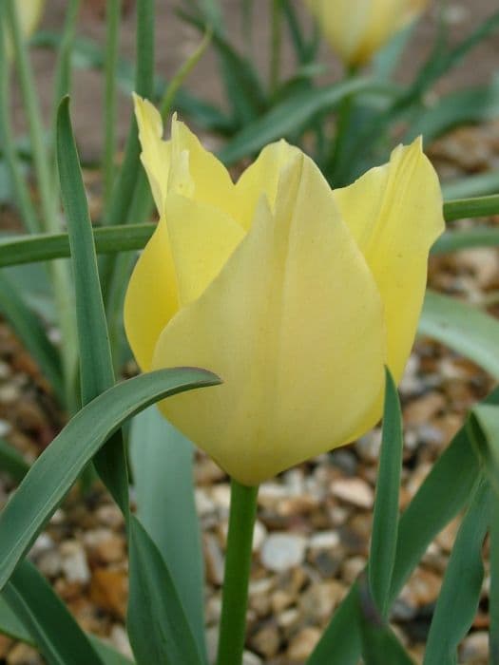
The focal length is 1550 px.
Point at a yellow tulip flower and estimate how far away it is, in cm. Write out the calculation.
Location: (278, 294)
Edges: (264, 479), (287, 145)
Apparent span = √((287 − 264)² + (479 − 145)²) = 335 px
Actual span ≈ 5.0 cm
Depth = focal length × actual span / apparent span = 1550 × 5.0 / 335 = 23.1 cm
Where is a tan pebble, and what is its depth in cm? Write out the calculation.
Location: (110, 591)
Edges: (101, 568), (122, 618)
Apparent span = √((122 − 101)² + (618 − 568)²) = 54 px
Actual span ≈ 1.4 cm
Depth = focal length × actual span / apparent span = 1550 × 1.4 / 54 = 40.2 cm
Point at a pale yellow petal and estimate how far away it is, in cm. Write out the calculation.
Location: (281, 337)
Edges: (244, 483), (318, 172)
Apparent span = √((318 − 244)² + (483 − 172)²) = 320 px
Actual span ≈ 4.7 cm
Depth = focal length × actual span / apparent span = 1550 × 4.7 / 320 = 22.8 cm
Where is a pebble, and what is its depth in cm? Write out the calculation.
Location: (282, 551)
Edges: (260, 560), (306, 542)
Apparent span = √((306 − 260)² + (560 − 542)²) = 49 px
Actual span ≈ 1.3 cm
Depth = focal length × actual span / apparent span = 1550 × 1.3 / 49 = 41.1 cm
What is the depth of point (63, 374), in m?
0.45
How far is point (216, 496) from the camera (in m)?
0.45
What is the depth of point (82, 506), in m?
0.44
